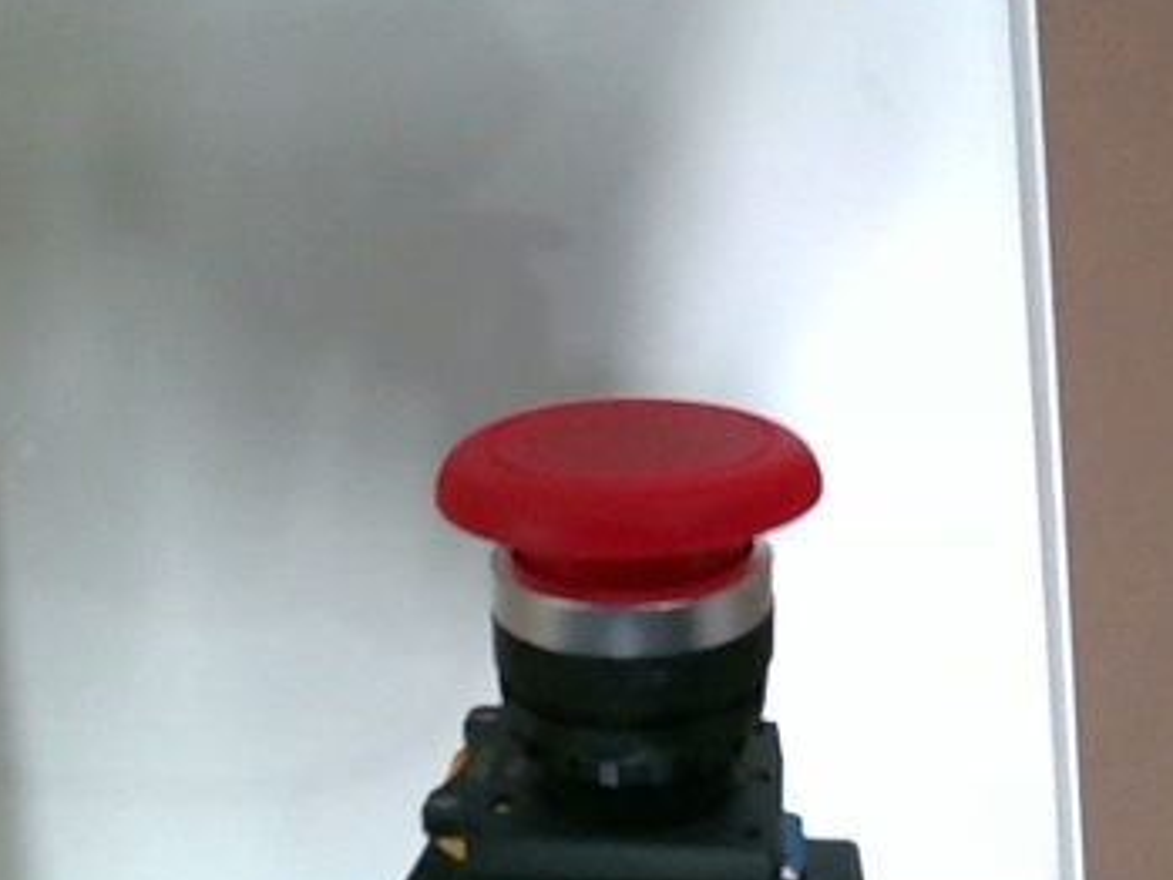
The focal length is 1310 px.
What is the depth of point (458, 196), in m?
0.238
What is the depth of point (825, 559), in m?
0.251
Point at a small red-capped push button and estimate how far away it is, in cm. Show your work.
Pixel: (616, 505)
Edges: (438, 502), (815, 502)
Span in pixels = 815 - 438 = 377 px
Real span ≈ 3.6 cm
Depth = focal length * real span / span in pixels = 1310 * 3.6 / 377 = 12.5 cm
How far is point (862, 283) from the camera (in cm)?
24.5
